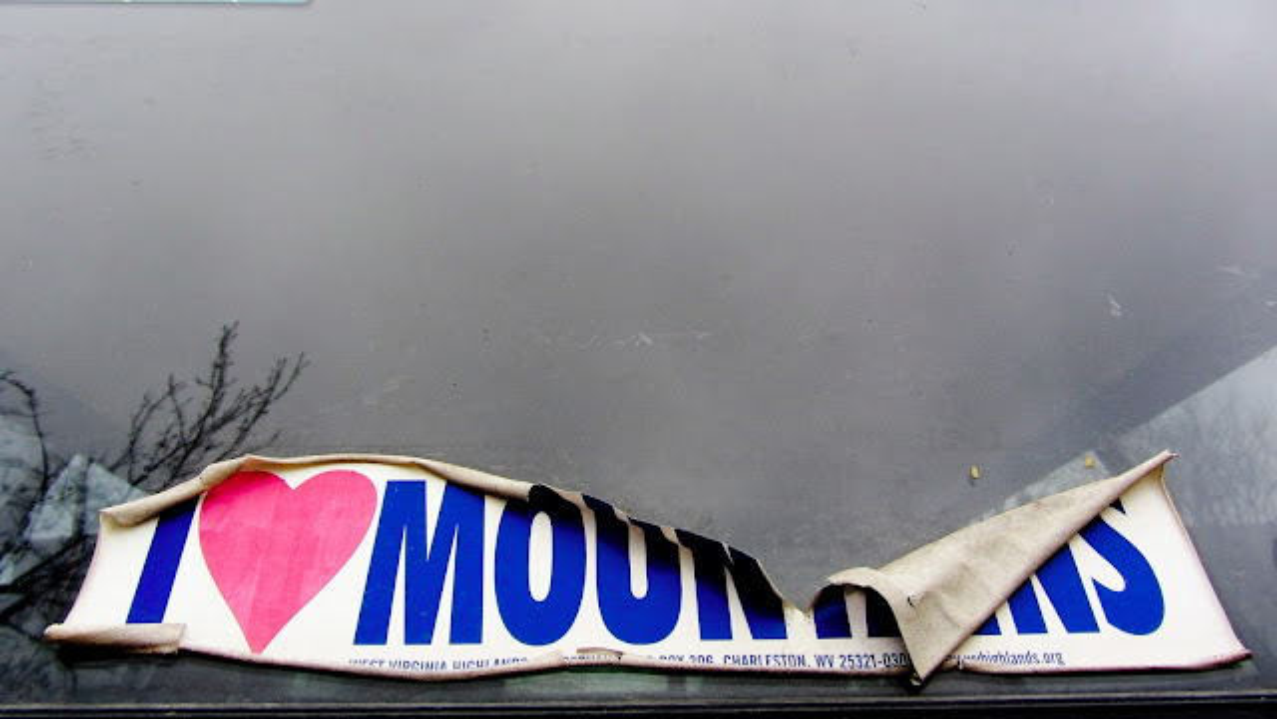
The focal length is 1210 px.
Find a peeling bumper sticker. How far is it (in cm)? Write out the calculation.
Position in the image: (625, 584)
Edge pixels: (96, 564), (1224, 614)
Size in pixels = √((1224 - 96)² + (614 - 564)²) = 1129 px
Real size ≈ 28.2 cm
Depth = focal length · real size / size in pixels = 1210 · 28.2 / 1129 = 30.2 cm
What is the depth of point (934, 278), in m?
0.366
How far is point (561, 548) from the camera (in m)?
0.309
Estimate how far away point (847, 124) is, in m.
0.403
